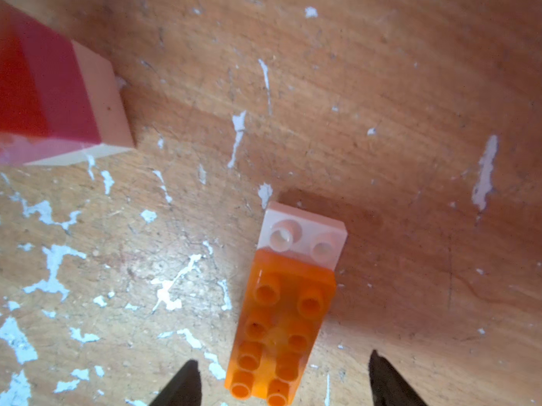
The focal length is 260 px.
how far forward along the approach axis is the orange studded plastic brick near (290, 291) relative to the finger tips

about 0.010 m

To get the orange studded plastic brick straight ahead of the gripper, up or down in its camera view?

up

